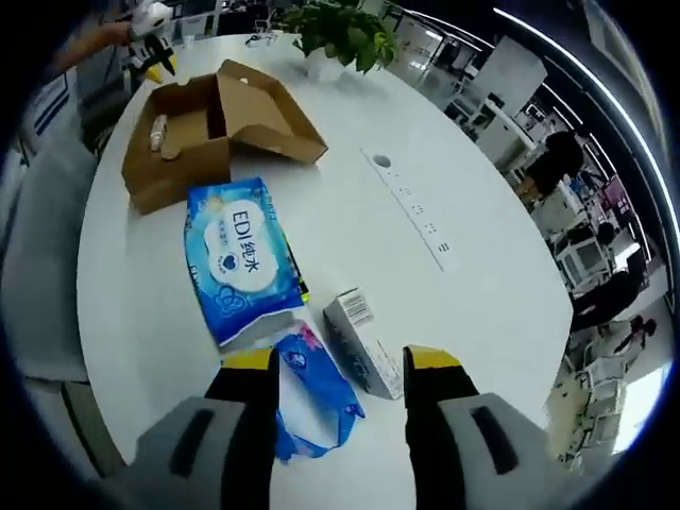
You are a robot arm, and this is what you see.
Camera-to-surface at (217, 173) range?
0.260 m.
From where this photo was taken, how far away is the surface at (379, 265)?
0.308 m.
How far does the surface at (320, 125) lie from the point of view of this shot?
0.432 m.
